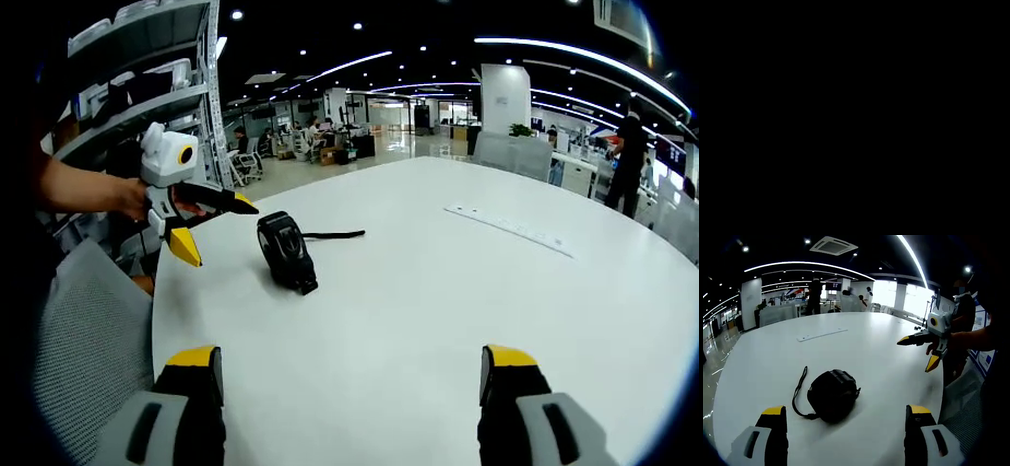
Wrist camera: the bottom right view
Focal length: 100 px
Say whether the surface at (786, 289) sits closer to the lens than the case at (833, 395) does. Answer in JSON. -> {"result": false}
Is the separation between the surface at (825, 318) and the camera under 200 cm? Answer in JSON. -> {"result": true}
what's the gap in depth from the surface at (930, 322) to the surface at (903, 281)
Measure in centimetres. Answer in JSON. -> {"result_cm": 361}
